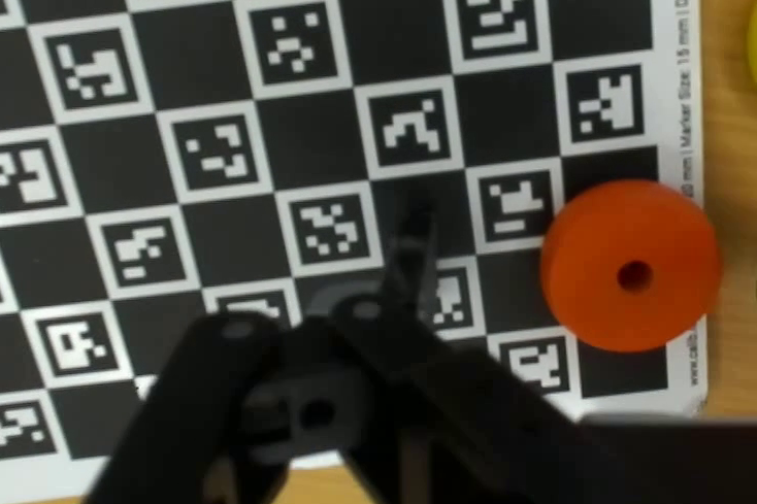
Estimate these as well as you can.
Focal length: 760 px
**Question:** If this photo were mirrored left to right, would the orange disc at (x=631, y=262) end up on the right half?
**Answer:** no

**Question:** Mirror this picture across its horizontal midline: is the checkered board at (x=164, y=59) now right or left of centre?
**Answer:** left

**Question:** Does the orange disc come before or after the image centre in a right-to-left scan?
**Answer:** before

